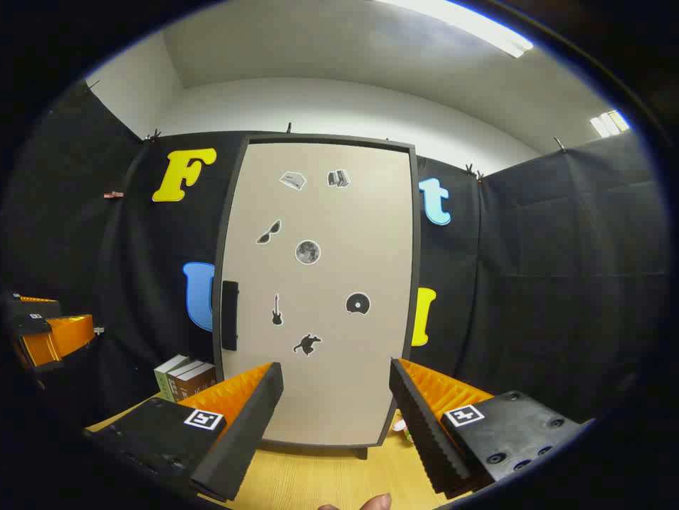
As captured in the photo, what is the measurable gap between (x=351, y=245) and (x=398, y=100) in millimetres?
1800

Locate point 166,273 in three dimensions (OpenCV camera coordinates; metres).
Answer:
(-0.712, 0.080, 0.738)

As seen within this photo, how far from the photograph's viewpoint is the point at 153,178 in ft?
2.325

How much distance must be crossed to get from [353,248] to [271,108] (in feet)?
3.774

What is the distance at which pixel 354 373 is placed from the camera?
371 mm

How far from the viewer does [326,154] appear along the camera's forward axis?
1.431 feet

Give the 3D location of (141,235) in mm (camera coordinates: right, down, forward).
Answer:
(-835, -101, 685)

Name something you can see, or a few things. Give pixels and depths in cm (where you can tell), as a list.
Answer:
- light wooden table [302,482]
- black vertical handle [229,315]: 34.9 cm
- tall beige cabinet door [316,290]: 38.9 cm

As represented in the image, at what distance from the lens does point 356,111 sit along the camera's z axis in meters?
1.223

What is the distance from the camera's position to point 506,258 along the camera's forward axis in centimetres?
77.2

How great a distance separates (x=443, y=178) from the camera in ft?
3.908

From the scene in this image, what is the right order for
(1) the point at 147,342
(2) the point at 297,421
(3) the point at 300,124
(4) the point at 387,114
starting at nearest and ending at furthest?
(2) the point at 297,421
(1) the point at 147,342
(3) the point at 300,124
(4) the point at 387,114

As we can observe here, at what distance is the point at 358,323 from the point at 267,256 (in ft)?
0.693

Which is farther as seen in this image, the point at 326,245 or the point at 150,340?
the point at 150,340

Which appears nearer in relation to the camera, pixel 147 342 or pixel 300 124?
pixel 147 342

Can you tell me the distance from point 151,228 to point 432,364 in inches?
63.08

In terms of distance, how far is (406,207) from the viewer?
1.398 ft

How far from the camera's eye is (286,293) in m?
0.382
